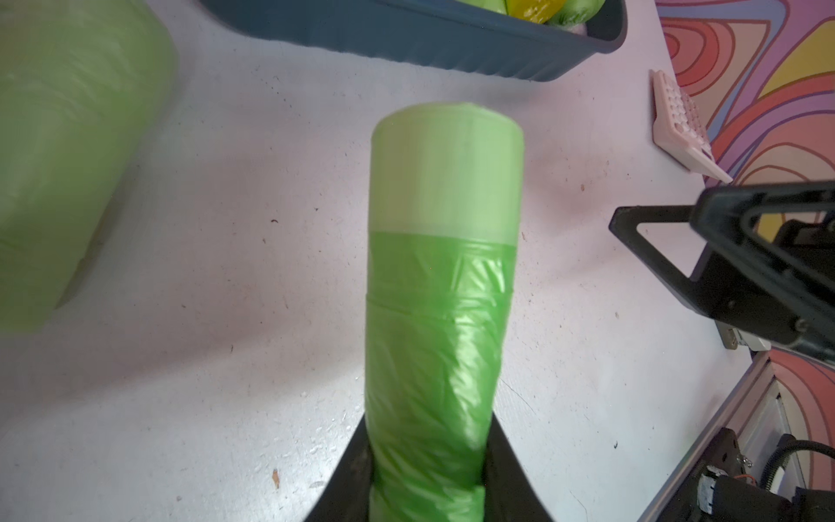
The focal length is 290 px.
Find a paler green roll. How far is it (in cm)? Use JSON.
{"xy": [448, 151], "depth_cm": 6.4}
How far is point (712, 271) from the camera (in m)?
0.18
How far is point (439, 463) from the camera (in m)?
0.07
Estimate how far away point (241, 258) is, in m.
0.17
